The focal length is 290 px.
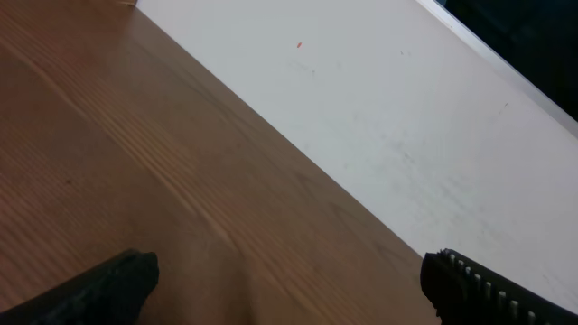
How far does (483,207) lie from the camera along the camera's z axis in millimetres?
571

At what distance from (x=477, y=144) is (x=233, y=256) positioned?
484 millimetres

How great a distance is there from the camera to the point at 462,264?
0.272 ft

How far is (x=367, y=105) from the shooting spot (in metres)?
0.57

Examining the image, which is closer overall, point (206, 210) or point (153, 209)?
point (153, 209)

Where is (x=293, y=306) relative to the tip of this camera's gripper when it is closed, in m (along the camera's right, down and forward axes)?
(0.003, 0.122, 0.222)

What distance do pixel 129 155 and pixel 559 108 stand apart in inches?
26.16

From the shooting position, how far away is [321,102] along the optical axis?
0.59m

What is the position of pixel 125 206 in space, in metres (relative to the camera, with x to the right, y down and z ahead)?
(-0.158, 0.041, 0.279)

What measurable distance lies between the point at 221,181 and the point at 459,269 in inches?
13.55

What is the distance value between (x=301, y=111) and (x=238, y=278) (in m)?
0.39

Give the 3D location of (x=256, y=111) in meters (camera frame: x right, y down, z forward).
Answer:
(-0.074, -0.112, 0.639)

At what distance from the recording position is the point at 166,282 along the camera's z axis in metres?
0.25

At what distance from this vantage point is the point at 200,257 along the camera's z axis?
0.29 m

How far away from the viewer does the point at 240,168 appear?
1.474 feet

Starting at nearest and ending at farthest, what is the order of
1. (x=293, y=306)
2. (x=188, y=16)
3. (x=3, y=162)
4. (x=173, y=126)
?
(x=3, y=162) → (x=293, y=306) → (x=173, y=126) → (x=188, y=16)

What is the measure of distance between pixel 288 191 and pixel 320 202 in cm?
7.4

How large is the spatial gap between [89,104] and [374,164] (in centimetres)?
49.0

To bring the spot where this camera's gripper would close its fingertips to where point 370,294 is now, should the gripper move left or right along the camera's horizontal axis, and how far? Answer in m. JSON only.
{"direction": "right", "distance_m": 0.116}

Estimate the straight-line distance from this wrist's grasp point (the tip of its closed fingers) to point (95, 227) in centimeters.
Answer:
22.5

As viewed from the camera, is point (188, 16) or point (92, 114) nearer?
point (92, 114)

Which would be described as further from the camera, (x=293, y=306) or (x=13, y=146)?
(x=293, y=306)

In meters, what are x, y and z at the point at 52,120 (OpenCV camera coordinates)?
(-0.245, -0.044, 0.298)

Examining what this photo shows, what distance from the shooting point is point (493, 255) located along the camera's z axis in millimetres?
594

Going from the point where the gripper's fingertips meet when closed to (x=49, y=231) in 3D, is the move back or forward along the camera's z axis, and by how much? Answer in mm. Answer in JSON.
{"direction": "forward", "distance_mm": 127}

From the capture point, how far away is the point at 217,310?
0.26 metres

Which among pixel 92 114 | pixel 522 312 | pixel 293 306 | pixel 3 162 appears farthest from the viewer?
pixel 92 114
